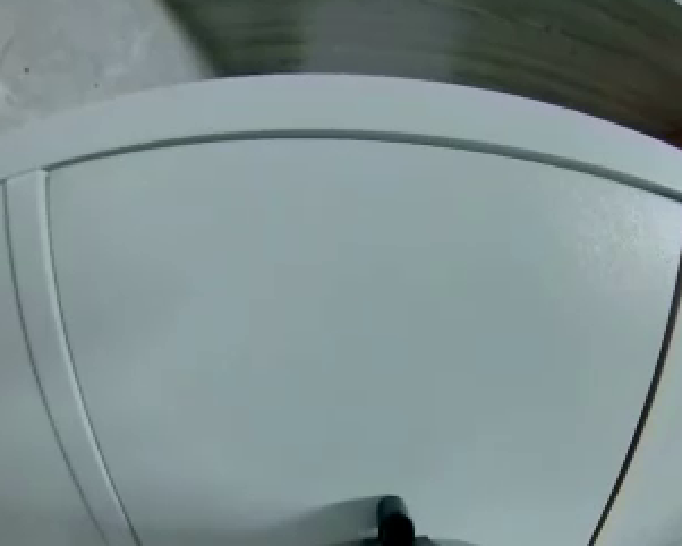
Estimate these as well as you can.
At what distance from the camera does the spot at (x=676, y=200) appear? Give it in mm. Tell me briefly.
About 73mm.

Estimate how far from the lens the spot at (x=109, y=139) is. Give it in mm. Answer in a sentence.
The camera is 74mm from the spot at (x=109, y=139).

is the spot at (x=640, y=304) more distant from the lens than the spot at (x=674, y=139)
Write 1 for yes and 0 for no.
0

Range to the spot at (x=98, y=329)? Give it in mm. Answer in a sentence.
The camera is 78mm from the spot at (x=98, y=329).

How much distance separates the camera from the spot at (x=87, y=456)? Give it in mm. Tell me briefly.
Depth: 80mm.

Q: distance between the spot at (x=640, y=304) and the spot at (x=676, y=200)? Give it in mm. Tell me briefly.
Looks like 33mm.

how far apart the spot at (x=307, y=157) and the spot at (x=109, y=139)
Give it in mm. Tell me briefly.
Estimated: 46mm.

